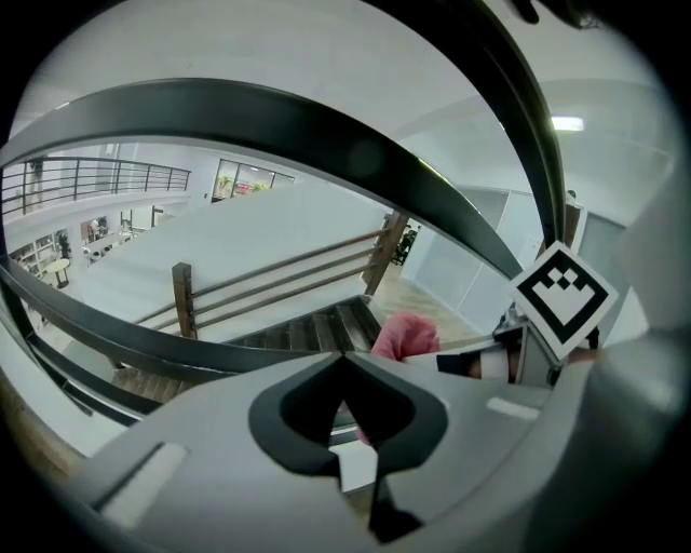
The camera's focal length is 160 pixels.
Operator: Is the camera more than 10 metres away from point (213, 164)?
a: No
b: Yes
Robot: a
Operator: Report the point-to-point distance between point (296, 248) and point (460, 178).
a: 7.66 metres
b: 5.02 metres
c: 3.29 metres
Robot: c
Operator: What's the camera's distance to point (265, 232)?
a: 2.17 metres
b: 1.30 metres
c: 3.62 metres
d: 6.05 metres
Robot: b
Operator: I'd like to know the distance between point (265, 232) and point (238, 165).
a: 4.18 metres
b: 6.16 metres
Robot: b
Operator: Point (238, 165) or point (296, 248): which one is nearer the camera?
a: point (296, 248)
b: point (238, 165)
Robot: a
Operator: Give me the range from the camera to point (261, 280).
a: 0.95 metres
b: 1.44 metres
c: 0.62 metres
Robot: b
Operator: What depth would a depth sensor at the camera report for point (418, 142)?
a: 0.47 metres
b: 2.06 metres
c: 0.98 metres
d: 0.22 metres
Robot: b
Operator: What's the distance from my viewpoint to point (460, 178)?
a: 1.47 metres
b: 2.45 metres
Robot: b
